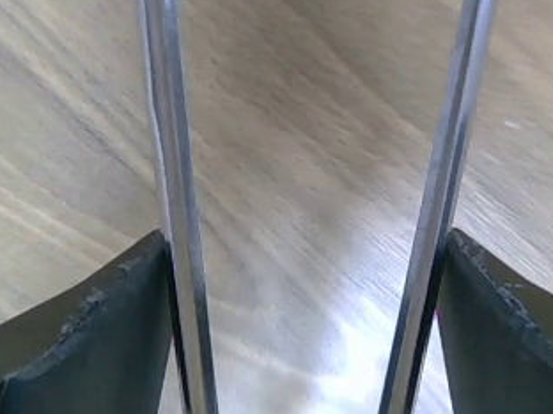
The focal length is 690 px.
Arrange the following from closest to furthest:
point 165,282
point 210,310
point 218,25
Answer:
point 165,282
point 218,25
point 210,310

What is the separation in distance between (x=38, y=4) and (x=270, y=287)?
9.5 cm

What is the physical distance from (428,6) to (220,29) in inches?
2.04

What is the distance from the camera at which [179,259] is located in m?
0.190

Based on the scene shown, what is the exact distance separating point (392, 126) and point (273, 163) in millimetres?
32

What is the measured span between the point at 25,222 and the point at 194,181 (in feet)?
0.153

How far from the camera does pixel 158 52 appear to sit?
0.173 meters

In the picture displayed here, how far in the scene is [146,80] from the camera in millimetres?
175

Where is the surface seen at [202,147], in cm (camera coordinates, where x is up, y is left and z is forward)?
(1.6, 1.9, 18.1)

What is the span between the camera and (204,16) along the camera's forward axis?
17.0cm

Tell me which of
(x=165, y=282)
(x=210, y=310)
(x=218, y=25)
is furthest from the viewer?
(x=210, y=310)

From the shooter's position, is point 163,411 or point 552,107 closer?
point 552,107

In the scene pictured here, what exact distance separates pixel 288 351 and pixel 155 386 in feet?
0.235

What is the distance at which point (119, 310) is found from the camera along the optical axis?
10.9 cm

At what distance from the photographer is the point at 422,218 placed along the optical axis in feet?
0.609

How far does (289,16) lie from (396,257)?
0.071 meters

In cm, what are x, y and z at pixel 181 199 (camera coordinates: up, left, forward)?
(0.2, 2.5, 18.5)

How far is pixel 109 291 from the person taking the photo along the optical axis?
4.31 inches

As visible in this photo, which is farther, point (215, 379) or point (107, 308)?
point (215, 379)

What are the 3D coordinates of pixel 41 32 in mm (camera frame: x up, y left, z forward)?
(43, 58, 172)

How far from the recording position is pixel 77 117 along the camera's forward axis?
0.179 metres

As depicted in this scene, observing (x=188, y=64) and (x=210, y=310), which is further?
(x=210, y=310)

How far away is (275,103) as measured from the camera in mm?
177
